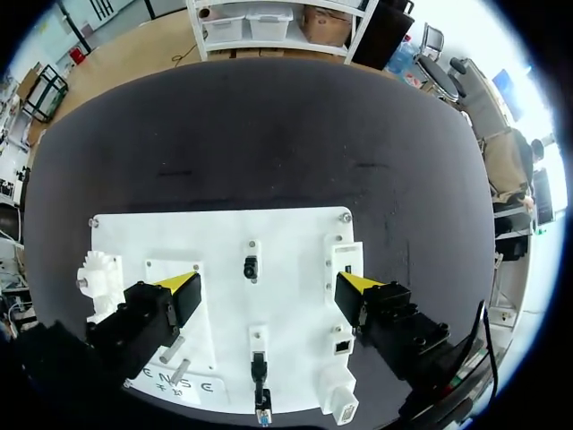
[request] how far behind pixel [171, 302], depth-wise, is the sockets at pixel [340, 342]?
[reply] approximately 6.8 centimetres
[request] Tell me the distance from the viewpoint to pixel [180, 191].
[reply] approximately 17.0 centimetres
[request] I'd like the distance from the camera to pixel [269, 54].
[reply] approximately 97.6 centimetres
